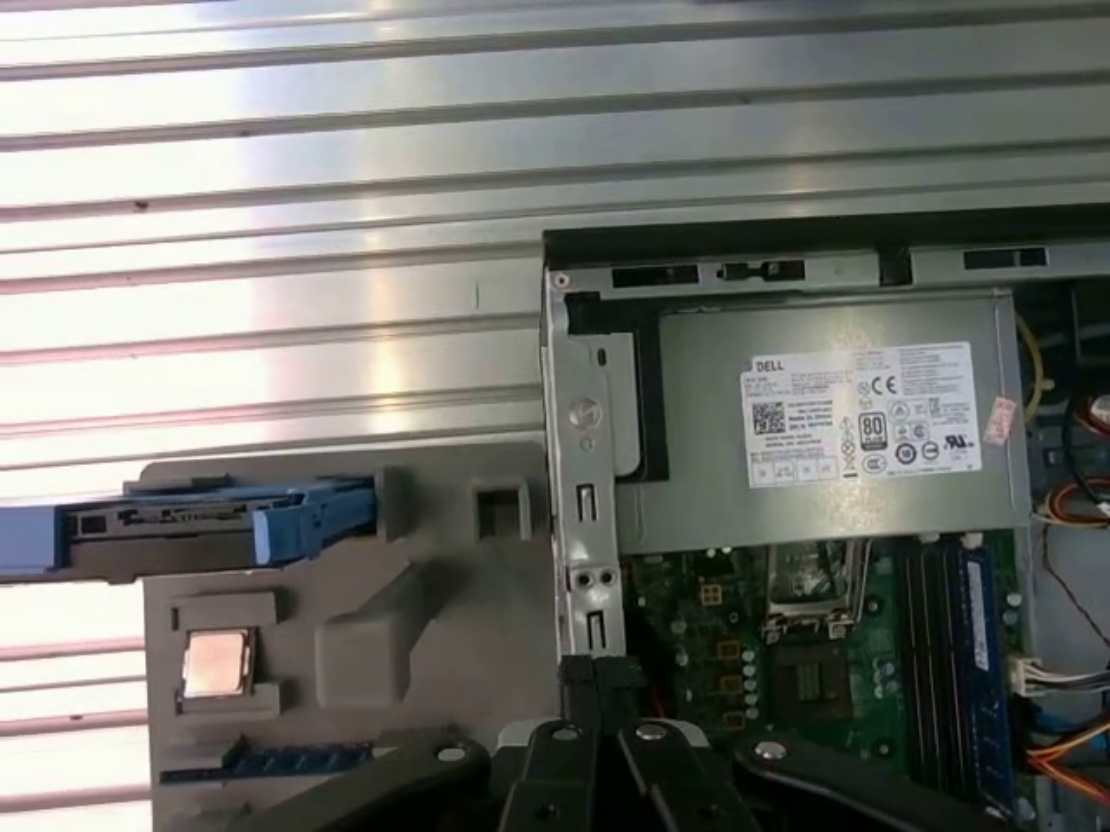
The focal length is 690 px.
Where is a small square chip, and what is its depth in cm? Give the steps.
Location: (217, 663)
Endpoints: (184, 664), (252, 664)
Span in pixels = 252 - 184 = 68 px
Actual span ≈ 3.5 cm
Depth = focal length × actual span / span in pixels = 690 × 3.5 / 68 = 35.5 cm
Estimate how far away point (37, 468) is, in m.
0.37
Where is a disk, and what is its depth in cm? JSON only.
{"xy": [193, 517], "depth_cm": 22.1}
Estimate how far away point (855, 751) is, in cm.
35.8
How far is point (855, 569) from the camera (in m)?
0.34
